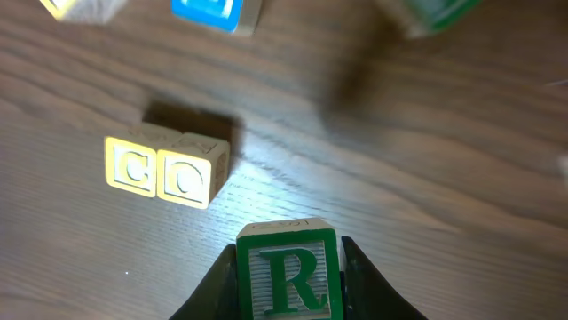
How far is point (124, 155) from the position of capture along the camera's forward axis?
0.15 meters

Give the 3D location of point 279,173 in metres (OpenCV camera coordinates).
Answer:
(-0.001, 0.009, 0.174)

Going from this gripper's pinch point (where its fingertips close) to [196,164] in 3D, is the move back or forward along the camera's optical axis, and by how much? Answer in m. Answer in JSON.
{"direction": "forward", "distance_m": 0.051}

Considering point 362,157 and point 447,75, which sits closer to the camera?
point 447,75

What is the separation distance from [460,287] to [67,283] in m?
0.31

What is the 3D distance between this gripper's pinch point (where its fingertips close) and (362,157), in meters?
0.09

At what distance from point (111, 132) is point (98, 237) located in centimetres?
9.2

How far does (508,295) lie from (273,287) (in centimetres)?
18.1

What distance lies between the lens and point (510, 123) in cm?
14.2

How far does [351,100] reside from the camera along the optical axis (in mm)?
151

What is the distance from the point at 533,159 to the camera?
0.15 metres

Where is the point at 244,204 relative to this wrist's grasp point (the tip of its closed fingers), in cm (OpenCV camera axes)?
(-2.3, -0.6, 9.2)

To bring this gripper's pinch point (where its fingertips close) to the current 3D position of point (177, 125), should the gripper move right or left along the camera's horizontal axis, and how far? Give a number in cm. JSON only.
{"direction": "left", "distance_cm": 6.2}

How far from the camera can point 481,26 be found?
12.9 cm

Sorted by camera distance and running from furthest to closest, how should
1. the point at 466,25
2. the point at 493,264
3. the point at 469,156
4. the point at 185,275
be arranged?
the point at 185,275, the point at 493,264, the point at 469,156, the point at 466,25

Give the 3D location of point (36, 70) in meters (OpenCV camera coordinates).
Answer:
(-0.151, -0.054, 0.177)

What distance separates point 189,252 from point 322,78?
0.503 ft

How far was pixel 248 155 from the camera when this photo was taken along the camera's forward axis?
6.81 inches

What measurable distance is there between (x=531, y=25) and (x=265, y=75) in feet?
0.40

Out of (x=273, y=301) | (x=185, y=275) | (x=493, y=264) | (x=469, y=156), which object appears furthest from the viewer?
(x=185, y=275)

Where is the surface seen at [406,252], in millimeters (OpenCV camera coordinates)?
(79, 58, 179)

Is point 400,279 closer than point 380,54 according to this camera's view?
No

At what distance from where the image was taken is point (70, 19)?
0.16 meters

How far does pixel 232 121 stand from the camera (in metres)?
0.17

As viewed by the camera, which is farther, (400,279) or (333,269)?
(400,279)

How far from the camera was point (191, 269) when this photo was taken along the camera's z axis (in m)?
0.22

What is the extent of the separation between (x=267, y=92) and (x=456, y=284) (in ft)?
0.55
